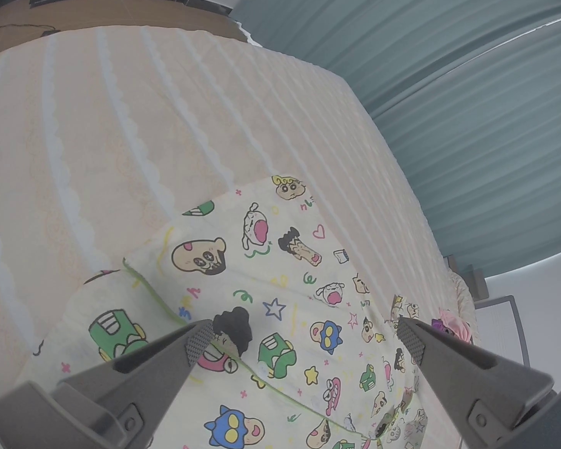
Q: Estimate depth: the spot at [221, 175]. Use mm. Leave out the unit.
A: 226
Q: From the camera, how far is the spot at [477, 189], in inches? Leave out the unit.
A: 39.8
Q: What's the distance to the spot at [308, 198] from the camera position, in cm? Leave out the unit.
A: 29.1
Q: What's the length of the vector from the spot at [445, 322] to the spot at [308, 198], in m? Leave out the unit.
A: 0.841
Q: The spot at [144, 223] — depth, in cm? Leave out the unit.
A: 15.7
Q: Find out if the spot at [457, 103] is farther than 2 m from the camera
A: no
